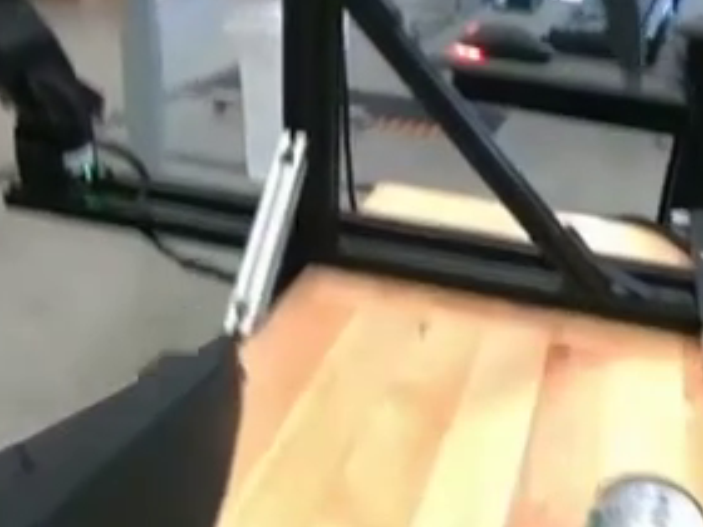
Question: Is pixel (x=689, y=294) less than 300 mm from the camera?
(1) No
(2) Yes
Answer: (1) No

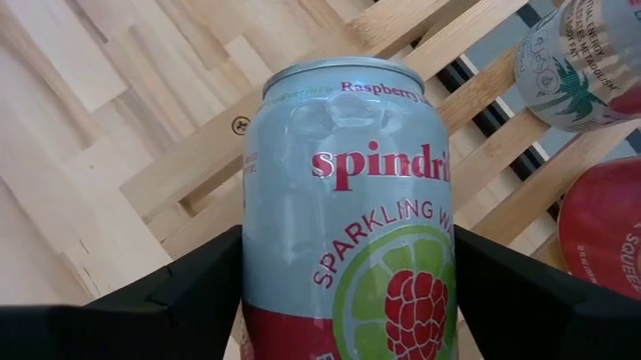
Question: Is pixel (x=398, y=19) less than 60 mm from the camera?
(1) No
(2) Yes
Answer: (1) No

